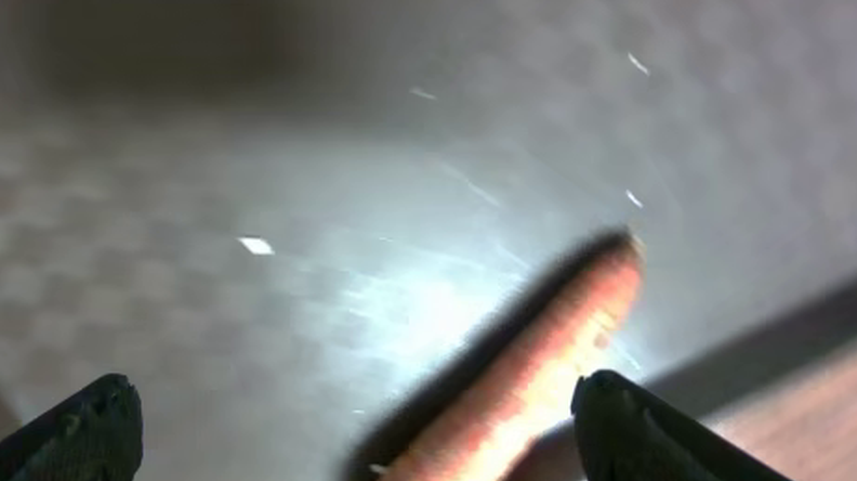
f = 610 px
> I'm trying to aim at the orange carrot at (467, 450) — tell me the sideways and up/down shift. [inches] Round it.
right: 1 and down: 3
